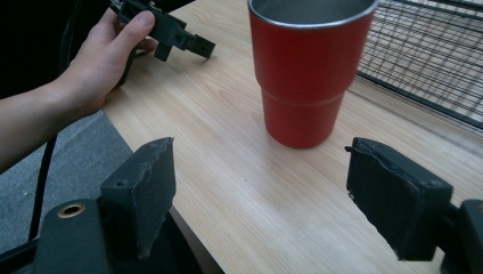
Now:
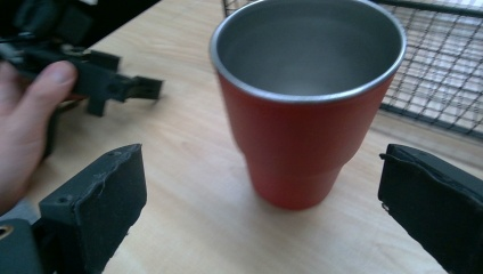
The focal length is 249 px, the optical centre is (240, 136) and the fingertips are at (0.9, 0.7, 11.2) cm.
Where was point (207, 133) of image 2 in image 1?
[241, 87]
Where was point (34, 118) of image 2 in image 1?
[124, 48]
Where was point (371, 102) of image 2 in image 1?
[358, 34]
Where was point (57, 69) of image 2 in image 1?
[144, 15]
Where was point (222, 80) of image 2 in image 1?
[252, 15]
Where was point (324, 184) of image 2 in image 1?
[326, 118]
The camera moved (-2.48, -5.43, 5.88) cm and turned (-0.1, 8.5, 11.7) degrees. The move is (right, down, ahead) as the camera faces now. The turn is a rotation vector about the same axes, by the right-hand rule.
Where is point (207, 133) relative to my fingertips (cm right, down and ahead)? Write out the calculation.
In image 1: (241, 87)
Lens distortion: small
With the camera's turn undone = (241, 87) rotated by (0.1, -8.5, -11.7) degrees = (194, 91)
Parallax in y = 91 − 133 = -42 px
Pixels from centre = 91 − 136 = -45 px
Depth = (focal length × move down − pixels from centre × move ahead) / parallax = (249 × (-5.43) − (-45) × 5.88) / (-42) = (-1352.07 − (-264.6)) / (-42) = -1087.47 / (-42) = 25.9 cm
Right of the camera = (x − centre x) × depth / focal length = (207 − 240) × 25.9 / 249 = -3.4 cm
Down from the camera = (y − centre y) × depth / focal length = (133 − 136) × 25.9 / 249 = -0.3 cm
From the fingertips = (right, down, depth) − fingertips = (-3.4, -0.3, 25.9) − (0.9, 0.7, 11.2) = (-4.3, -1.0, 14.7) cm
Would closing now pinch that exact spot? no
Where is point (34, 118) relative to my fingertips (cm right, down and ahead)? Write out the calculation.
In image 1: (124, 48)
Lens distortion: small
With the camera's turn undone = (124, 48) rotated by (0.1, -8.5, -11.7) degrees = (58, 71)
Parallax in y = 71 − 118 = -47 px
Pixels from centre = 71 − 136 = -65 px
Depth = (focal length × move down − pixels from centre × move ahead) / parallax = (249 × (-5.43) − (-65) × 5.88) / (-47) = (-1352.07 − (-382.2)) / (-47) = -969.87 / (-47) = 20.6 cm
Right of the camera ≈ -17.3 cm
Down from the camera ≈ -1.6 cm
From the fingertips = (right, down, depth) − fingertips = (-17.3, -1.6, 20.6) − (0.9, 0.7, 11.2) = (-18.2, -2.3, 9.4) cm
Would closing now pinch that exact spot? no
